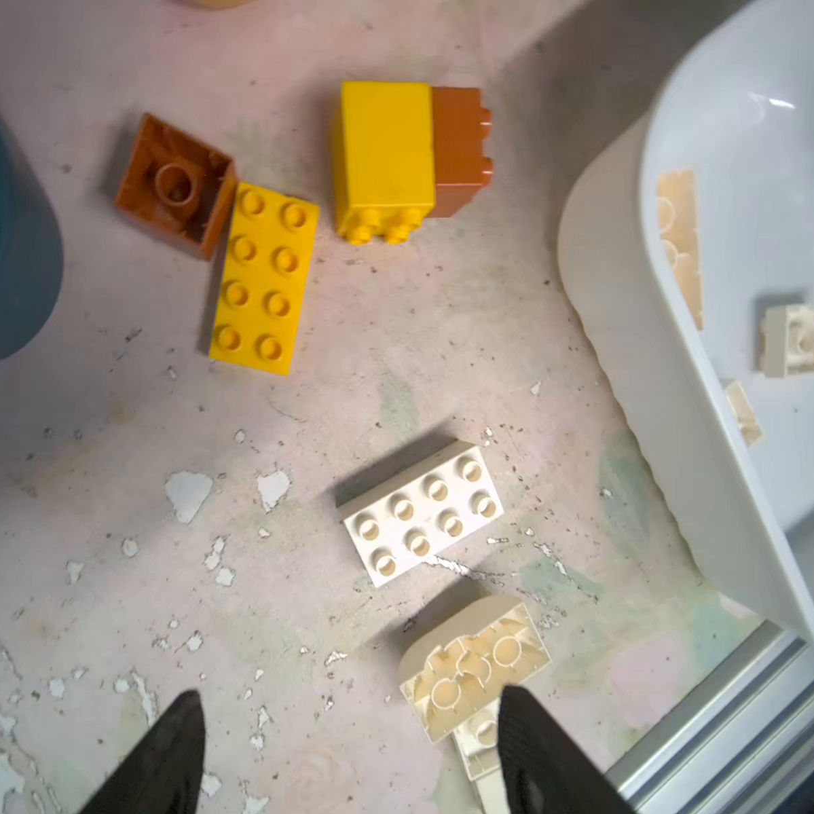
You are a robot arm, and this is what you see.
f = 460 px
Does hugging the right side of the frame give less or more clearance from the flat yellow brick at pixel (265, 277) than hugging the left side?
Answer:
More
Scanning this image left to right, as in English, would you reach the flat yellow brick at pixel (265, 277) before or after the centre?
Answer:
Before
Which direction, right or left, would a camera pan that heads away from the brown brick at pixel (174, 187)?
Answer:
Right
